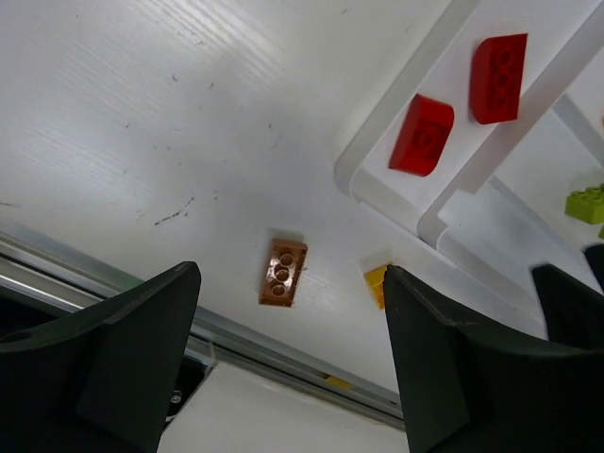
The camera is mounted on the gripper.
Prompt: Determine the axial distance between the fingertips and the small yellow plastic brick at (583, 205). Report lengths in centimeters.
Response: 16.1 cm

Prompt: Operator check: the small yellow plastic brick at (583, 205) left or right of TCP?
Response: Right

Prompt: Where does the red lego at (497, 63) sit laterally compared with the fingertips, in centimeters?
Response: Right 15.3 cm

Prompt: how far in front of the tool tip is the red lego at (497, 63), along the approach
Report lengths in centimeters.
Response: 19.3 cm

